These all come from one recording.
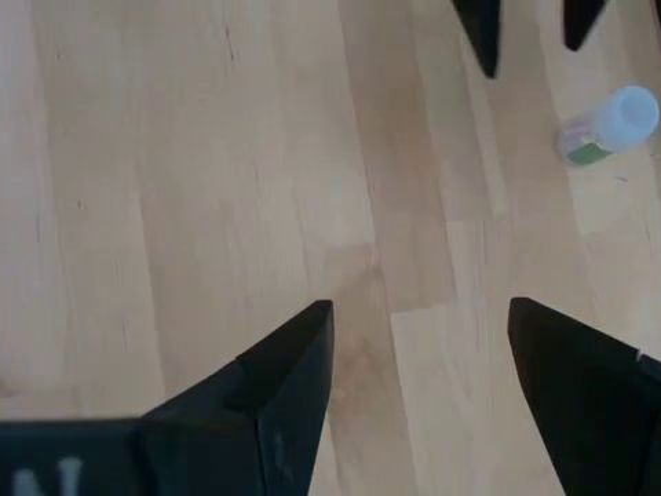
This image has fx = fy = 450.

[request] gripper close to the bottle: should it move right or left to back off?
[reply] left
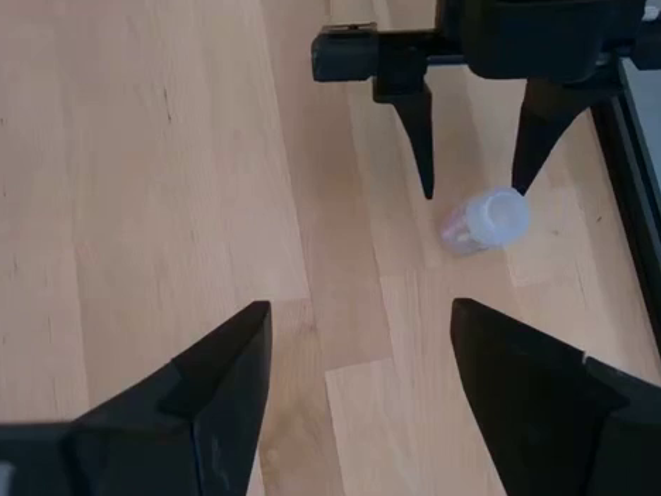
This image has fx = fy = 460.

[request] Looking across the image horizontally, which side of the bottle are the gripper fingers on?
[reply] left
